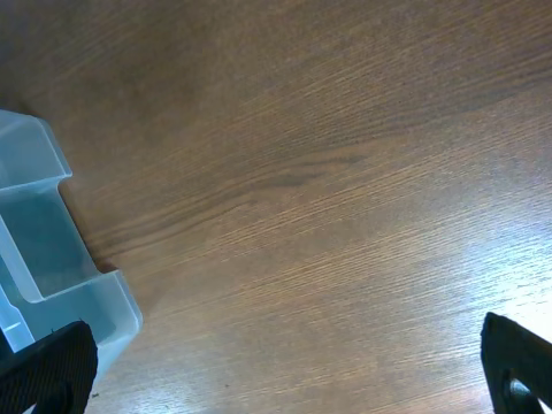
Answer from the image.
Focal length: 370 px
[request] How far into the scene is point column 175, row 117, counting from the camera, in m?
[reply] Looking through the camera, point column 175, row 117 is about 0.336 meters away.
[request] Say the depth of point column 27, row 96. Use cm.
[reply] Seen from the camera, point column 27, row 96 lies at a depth of 36.2 centimeters.
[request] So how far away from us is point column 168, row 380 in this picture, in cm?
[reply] The depth of point column 168, row 380 is 38.4 centimeters.
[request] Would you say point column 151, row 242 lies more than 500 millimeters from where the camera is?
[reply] no
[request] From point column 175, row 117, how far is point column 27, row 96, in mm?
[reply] Going straight from point column 175, row 117 to point column 27, row 96 covers 159 millimeters.
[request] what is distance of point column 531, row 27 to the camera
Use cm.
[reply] In this image, the depth of point column 531, row 27 is roughly 27.2 centimeters.
